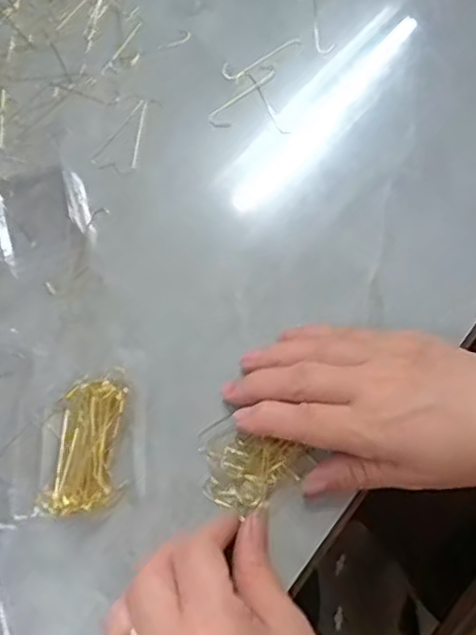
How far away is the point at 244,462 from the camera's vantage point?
36.0cm

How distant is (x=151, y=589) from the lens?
12.16 inches

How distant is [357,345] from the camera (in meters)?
0.340

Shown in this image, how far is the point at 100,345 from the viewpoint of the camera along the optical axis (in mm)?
397

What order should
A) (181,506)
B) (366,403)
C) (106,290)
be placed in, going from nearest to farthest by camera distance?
(366,403), (181,506), (106,290)

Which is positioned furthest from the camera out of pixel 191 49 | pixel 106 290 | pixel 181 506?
pixel 191 49

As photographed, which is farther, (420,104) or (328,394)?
(420,104)

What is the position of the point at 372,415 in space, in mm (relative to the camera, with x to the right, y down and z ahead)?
(65, 47, 311)

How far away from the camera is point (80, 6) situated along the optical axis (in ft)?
1.628

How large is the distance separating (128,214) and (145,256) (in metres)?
0.034

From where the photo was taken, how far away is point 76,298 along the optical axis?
0.410 meters

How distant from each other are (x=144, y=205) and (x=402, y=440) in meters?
0.225

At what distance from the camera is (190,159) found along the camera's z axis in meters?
0.429

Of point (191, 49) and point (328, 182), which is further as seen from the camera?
point (191, 49)

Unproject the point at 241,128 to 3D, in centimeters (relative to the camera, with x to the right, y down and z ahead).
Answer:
(0.2, -13.1, 43.0)

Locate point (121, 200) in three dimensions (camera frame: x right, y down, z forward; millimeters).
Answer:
(-77, -78, 427)

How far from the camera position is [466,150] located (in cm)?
40.5

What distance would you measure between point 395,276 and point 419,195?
61 millimetres

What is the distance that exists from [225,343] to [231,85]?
19.2 centimetres

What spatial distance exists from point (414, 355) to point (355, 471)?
0.214ft

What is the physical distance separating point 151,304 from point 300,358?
107 mm

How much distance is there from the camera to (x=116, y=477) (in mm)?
366

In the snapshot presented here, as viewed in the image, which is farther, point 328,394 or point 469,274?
point 469,274
